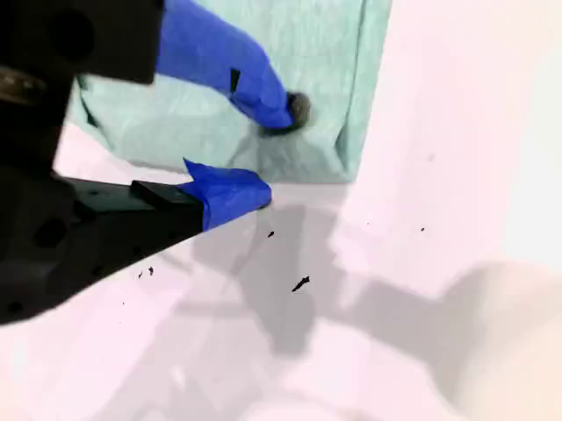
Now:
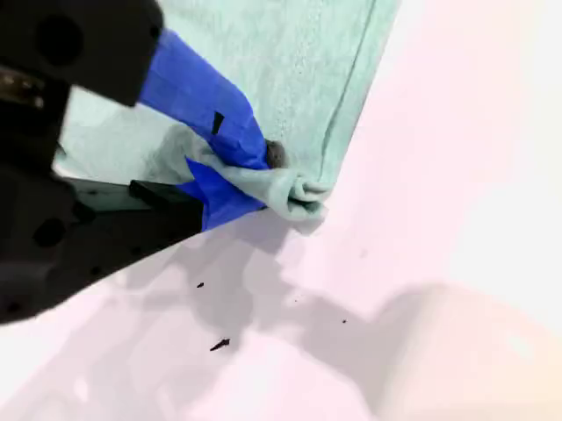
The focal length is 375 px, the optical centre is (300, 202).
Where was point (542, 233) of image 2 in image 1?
out of view
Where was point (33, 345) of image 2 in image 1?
[125, 336]
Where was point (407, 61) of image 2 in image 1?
out of view
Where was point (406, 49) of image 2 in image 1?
out of view
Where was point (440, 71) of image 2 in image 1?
out of view
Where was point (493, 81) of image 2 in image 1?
out of view
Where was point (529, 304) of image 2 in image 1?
out of view
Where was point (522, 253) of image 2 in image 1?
out of view
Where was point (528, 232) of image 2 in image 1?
out of view
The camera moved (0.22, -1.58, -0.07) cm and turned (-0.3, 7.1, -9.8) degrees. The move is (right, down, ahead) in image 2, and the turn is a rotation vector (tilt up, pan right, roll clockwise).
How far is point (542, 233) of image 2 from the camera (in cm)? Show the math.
Match in image 1: out of view, so can't triangulate
Depth ≈ 7.6 cm
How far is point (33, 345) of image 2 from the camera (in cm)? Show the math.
Match in image 1: (125, 336)
Lens distortion: too large to triangulate
Depth ≈ 15.7 cm
